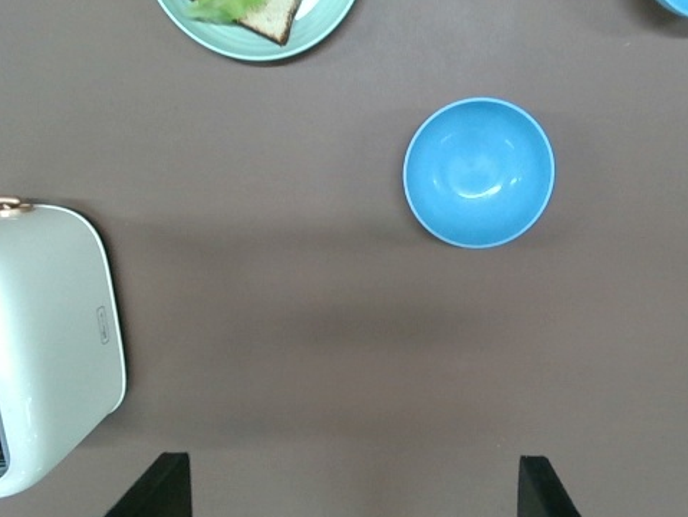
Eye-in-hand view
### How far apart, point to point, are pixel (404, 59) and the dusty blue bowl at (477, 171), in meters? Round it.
approximately 0.13 meters

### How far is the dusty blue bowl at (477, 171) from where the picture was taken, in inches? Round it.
approximately 21 inches

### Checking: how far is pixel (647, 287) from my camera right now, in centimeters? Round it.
approximately 55 centimeters

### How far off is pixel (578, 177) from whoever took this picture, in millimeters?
approximately 529 millimeters

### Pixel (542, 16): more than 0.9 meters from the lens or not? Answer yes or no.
no

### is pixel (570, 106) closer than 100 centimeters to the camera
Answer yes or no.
yes

